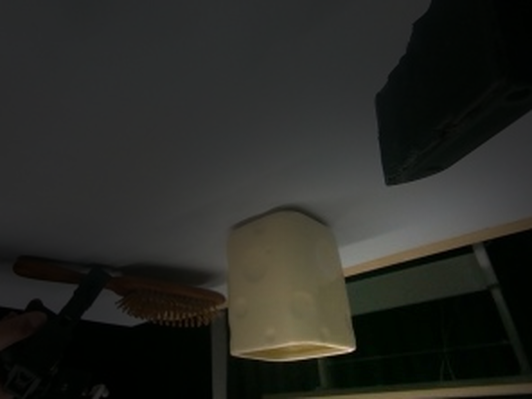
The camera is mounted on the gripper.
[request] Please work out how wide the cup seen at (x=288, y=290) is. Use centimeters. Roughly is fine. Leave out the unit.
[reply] 10
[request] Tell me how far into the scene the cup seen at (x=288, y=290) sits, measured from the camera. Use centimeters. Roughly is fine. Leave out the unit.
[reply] 30
